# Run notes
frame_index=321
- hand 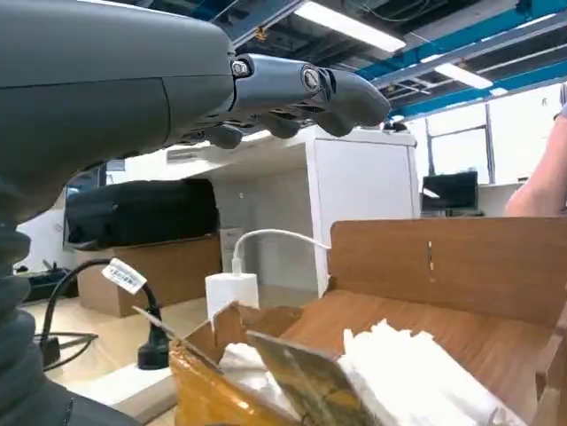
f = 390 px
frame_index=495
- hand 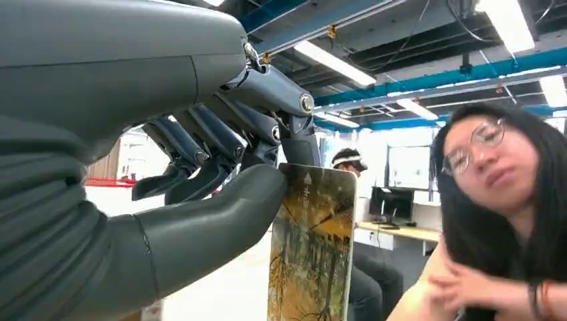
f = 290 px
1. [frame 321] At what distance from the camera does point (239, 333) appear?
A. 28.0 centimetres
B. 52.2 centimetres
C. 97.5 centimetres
A. 28.0 centimetres
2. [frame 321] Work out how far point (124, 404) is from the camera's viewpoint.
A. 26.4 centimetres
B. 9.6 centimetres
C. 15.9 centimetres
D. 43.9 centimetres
A. 26.4 centimetres
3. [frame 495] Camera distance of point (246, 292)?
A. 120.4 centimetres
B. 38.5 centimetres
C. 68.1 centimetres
B. 38.5 centimetres
